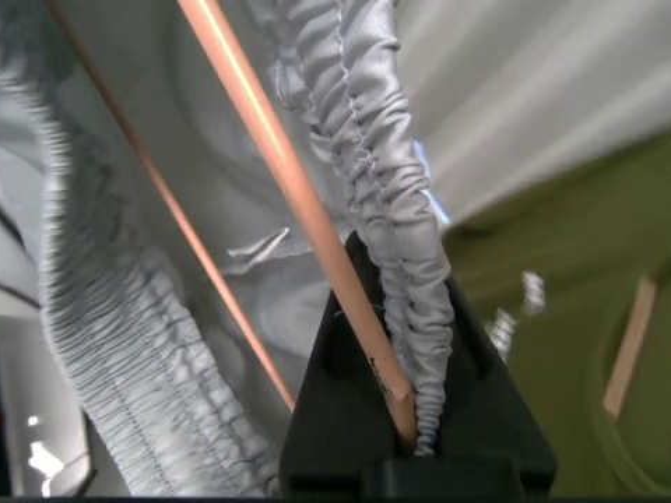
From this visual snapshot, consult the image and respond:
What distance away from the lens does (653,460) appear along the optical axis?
0.258m

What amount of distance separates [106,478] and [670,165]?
2.792 feet

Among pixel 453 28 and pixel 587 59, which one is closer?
pixel 587 59

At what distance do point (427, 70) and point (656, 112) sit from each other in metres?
0.661

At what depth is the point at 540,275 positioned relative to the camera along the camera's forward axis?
45.7 cm

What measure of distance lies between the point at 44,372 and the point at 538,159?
3.639 ft

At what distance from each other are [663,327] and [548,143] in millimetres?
863

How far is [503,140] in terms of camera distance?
3.865ft

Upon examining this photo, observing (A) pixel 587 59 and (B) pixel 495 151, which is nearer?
(A) pixel 587 59

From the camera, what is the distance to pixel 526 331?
1.390ft

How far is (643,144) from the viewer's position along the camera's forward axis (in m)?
0.436

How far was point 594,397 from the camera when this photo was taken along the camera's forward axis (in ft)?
1.018

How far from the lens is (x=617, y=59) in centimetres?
88.3

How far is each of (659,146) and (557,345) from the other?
0.729 ft

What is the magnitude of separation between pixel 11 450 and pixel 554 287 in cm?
77.3

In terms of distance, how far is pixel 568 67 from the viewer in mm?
979

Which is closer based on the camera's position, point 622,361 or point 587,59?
point 622,361

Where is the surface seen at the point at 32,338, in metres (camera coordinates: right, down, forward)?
(-0.489, 0.141, 0.737)

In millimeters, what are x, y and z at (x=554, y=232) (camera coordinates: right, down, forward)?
(235, -21, 478)

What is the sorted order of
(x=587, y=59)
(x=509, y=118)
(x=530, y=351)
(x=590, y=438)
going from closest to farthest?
(x=590, y=438)
(x=530, y=351)
(x=587, y=59)
(x=509, y=118)

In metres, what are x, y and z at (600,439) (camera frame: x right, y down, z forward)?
(0.173, 0.123, 0.288)

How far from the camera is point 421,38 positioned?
1374 millimetres

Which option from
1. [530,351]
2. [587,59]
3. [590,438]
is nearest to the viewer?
[590,438]
